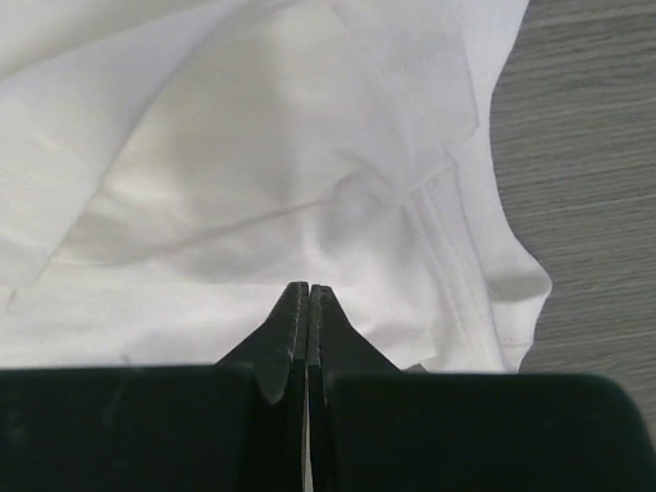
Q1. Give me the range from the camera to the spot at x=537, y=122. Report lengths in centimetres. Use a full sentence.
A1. Measured from the camera, the spot at x=537, y=122 is 16.5 centimetres away.

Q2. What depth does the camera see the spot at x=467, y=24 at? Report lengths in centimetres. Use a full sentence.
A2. The estimated depth of the spot at x=467, y=24 from the camera is 14.2 centimetres.

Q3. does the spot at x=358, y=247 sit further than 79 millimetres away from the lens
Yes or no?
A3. yes

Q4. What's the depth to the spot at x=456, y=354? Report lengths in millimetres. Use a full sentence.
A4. From the viewpoint of this photo, the spot at x=456, y=354 is 186 millimetres away.

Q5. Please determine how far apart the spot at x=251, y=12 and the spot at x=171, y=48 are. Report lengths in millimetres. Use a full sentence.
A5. The spot at x=251, y=12 and the spot at x=171, y=48 sit about 23 millimetres from each other.

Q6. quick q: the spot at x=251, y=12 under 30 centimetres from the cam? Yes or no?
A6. yes

